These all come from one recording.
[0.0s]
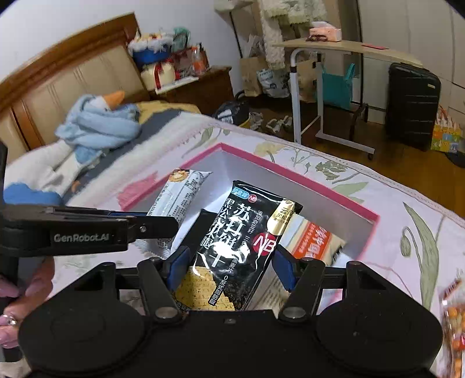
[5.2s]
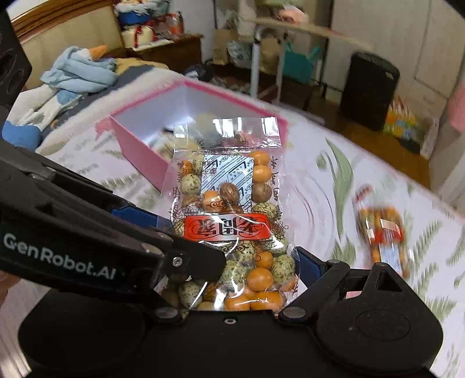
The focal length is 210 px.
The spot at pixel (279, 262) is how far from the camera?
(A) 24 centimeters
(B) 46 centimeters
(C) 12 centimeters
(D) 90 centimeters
C

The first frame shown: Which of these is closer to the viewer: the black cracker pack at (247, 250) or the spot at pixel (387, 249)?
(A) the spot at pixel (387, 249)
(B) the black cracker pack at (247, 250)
B

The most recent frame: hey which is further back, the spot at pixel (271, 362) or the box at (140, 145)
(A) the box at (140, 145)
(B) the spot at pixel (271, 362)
A

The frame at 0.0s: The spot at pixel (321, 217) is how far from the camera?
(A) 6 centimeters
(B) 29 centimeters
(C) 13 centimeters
B

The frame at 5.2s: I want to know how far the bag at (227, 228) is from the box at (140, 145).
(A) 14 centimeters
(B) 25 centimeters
B

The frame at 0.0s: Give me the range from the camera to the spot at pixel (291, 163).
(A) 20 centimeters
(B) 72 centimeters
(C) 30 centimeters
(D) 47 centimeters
D

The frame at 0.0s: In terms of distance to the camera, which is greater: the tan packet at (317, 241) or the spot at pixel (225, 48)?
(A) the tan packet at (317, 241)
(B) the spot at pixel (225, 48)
B

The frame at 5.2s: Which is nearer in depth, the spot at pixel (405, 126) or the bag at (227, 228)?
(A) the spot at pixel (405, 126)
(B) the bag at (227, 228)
B

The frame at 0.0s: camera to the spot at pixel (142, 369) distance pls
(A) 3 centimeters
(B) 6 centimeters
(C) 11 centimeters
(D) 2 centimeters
A

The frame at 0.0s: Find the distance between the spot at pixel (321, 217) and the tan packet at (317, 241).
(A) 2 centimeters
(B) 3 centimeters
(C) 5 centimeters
C

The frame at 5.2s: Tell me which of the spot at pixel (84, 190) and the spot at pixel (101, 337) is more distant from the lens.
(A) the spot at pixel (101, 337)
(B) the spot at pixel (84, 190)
B

